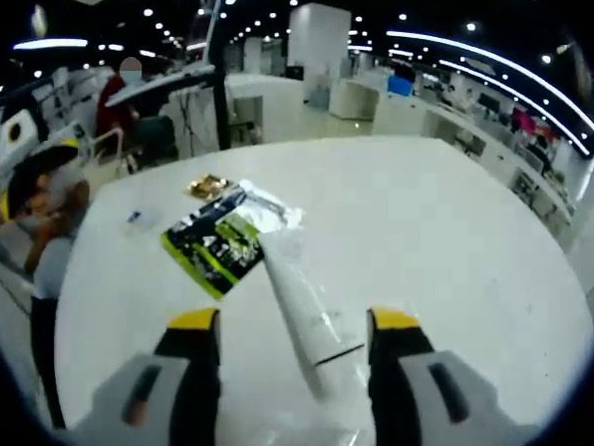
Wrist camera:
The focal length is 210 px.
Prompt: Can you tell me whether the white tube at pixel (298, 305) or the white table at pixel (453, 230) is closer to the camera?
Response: the white tube

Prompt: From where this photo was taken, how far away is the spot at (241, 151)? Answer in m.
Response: about 0.410 metres

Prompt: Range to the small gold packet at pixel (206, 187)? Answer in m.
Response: about 0.304 metres

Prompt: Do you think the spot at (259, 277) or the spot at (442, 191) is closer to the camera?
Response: the spot at (259, 277)

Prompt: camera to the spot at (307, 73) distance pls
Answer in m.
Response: about 3.363 metres

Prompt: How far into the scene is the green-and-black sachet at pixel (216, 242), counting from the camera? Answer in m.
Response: about 0.225 metres

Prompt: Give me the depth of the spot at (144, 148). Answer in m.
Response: about 1.154 metres

